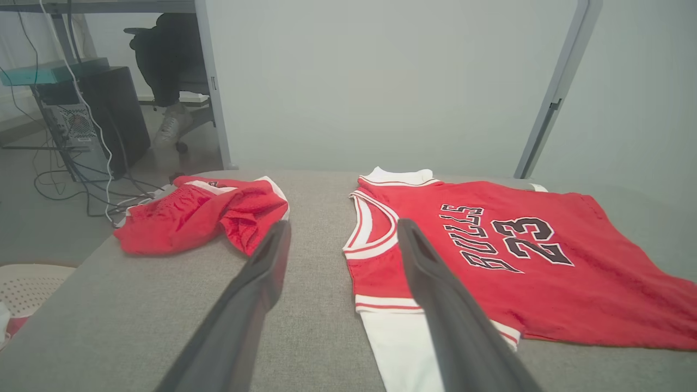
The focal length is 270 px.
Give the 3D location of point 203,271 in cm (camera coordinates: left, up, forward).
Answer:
(16.9, -7.1, 30.7)

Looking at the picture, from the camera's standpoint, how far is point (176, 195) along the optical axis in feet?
1.255

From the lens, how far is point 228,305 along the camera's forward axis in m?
0.068

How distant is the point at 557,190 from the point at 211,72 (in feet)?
2.972

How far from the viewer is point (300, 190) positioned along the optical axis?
475mm

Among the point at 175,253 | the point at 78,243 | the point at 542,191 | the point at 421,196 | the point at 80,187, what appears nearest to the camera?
the point at 175,253

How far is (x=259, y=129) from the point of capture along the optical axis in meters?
0.828

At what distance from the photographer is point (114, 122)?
4.053 feet

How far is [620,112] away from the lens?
0.800 metres

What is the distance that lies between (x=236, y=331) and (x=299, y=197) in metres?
0.396

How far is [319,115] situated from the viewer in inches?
31.56

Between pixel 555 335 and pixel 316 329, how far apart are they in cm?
23.9

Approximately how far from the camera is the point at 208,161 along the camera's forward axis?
1648mm

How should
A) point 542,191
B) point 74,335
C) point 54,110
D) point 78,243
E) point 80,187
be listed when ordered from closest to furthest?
point 74,335, point 542,191, point 78,243, point 54,110, point 80,187

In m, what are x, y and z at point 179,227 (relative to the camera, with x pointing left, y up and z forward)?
(0.219, -0.022, 0.343)

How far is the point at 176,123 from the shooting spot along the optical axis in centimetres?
152.6

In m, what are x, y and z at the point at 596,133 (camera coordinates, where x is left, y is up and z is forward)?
(-0.808, 0.253, 0.839)

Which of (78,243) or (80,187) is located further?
(80,187)

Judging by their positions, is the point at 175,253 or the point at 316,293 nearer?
the point at 316,293

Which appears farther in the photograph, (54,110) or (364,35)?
(54,110)

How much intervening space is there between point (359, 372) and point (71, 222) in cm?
135.1

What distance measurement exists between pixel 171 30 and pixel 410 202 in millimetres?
1468

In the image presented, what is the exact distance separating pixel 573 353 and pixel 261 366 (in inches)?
11.64
